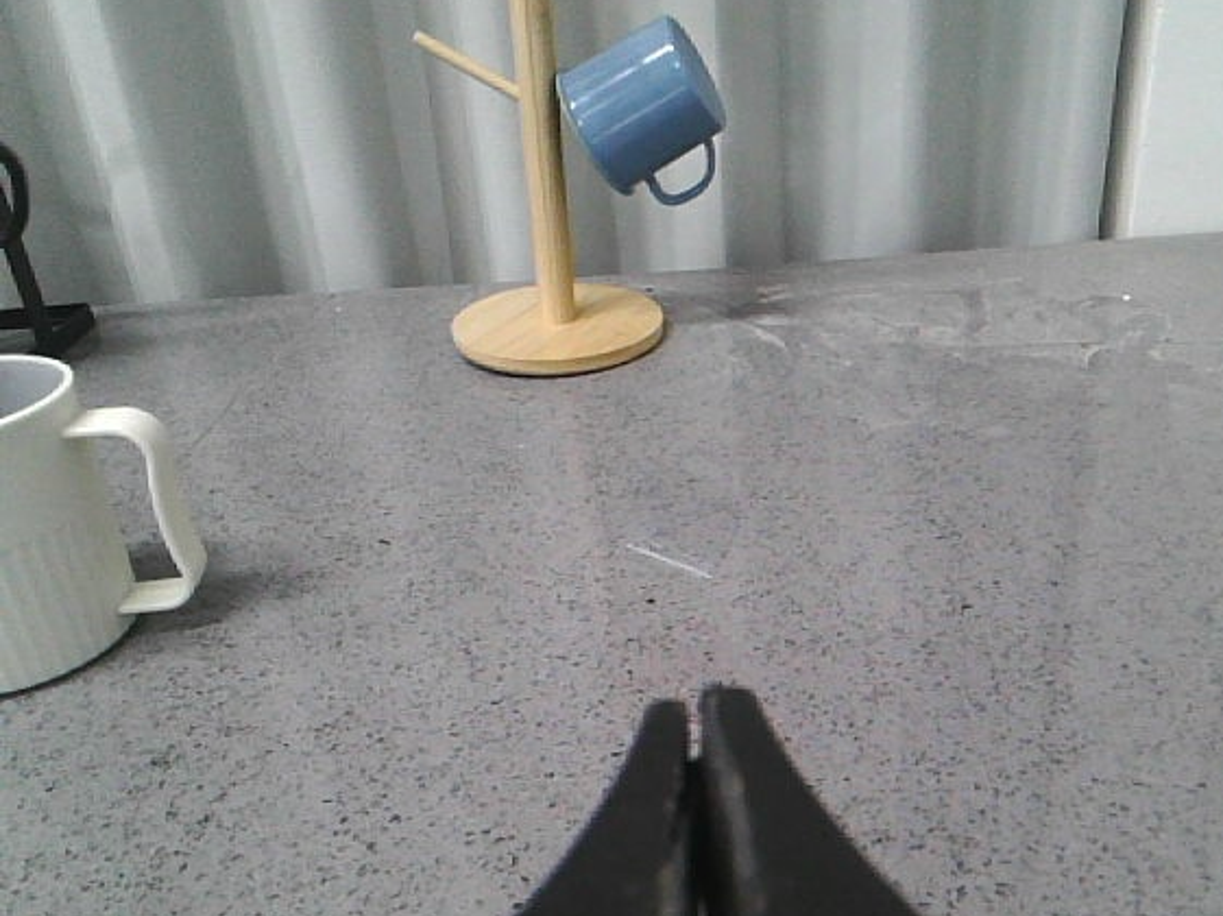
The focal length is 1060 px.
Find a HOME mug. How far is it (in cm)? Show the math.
Pixel: (642, 101)
Endpoints: (592, 156), (714, 84)
Span in pixels = √((714 − 592)² + (156 − 84)²) = 142 px
Actual span ≈ 7.9 cm
Distance from the camera = focal length × actual span / span in pixels = 1060 × 7.9 / 142 = 59.0 cm
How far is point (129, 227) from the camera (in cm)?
74.0
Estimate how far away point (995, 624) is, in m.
0.364
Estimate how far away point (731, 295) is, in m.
0.704
